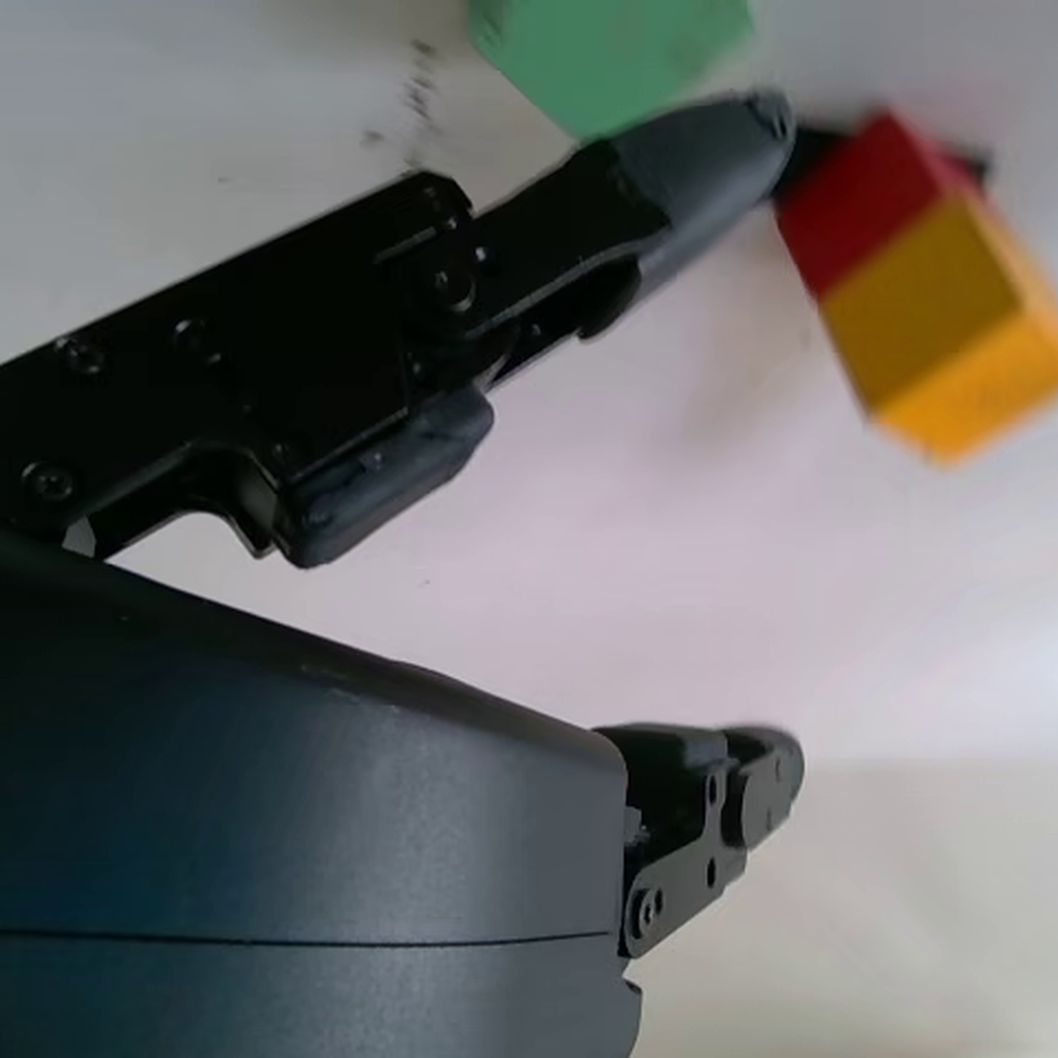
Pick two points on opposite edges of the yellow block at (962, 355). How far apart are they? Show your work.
Real span ~ 6.0 cm
Edge pixels: (888, 245), (1009, 424)
Span in pixels = sqrt((1009 - 888)**2 + (424 - 245)**2) = 216 px
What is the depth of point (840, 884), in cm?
77.2
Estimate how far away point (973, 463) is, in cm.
42.5
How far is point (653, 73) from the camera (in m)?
0.196
